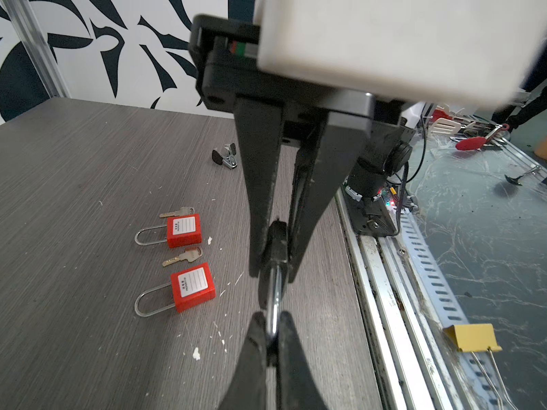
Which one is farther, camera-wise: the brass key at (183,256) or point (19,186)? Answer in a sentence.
Of the two, the brass key at (183,256) and point (19,186), the farther is point (19,186).
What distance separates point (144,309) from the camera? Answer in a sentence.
Looking through the camera, point (144,309) is about 10.6 inches away.
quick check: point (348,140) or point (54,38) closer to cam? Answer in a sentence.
In this photo, of point (348,140) and point (54,38), the one closer to the camera is point (348,140).
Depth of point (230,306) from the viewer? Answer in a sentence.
From the lens, point (230,306) is about 11.2 inches away.
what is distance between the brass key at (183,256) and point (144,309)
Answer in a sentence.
From the brass key at (183,256) to point (144,309) it is 2.9 inches.
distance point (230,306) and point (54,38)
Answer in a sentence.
Measured in 3D, the distance from point (230,306) to point (54,38) is 29.9 inches.
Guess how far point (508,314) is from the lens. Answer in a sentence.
Measured from the camera, point (508,314) is 12.4 inches away.
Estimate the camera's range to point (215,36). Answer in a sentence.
The camera sees point (215,36) at a depth of 3.4 inches.
